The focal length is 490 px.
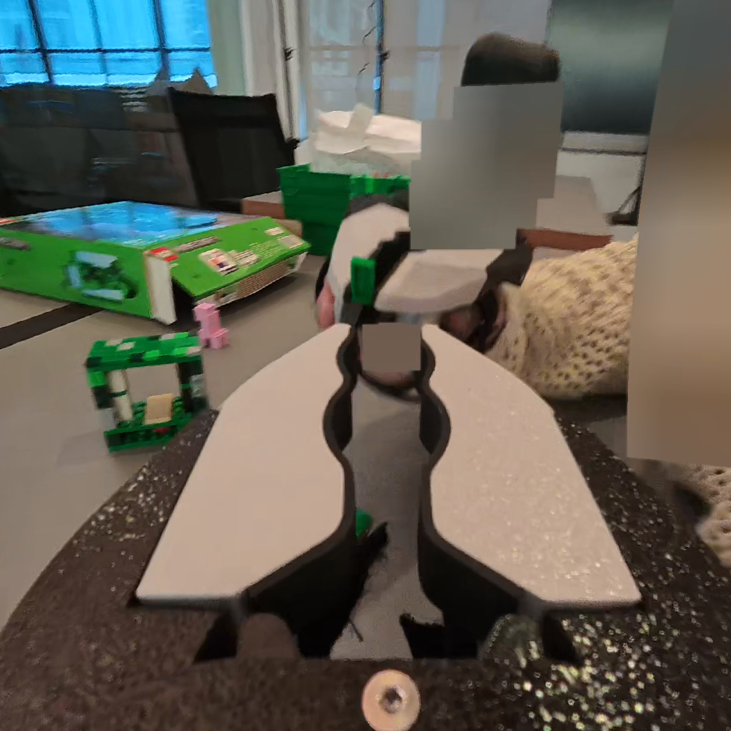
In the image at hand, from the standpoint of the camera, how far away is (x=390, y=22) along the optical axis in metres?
3.848

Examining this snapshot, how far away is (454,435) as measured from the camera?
3.51 inches

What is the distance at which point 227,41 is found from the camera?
3.975m

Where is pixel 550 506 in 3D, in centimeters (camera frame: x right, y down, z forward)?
(2.9, 2.2, 7.4)

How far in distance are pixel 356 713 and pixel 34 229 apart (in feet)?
2.113

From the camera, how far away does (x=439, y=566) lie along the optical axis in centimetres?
7.1

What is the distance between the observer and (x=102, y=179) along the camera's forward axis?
3747 millimetres

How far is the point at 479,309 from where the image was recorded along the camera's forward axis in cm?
22.3

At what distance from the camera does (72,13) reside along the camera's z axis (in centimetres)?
438.8

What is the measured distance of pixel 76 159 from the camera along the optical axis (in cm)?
372.4

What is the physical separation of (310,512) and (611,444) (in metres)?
0.317

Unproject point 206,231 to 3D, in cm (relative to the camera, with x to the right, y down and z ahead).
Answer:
(-17.9, -15.2, 56.3)

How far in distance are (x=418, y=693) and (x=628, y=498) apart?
4.6 cm

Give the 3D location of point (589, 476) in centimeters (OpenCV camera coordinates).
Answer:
(3.8, 1.9, 8.0)

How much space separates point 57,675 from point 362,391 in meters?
0.340

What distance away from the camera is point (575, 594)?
0.063 meters
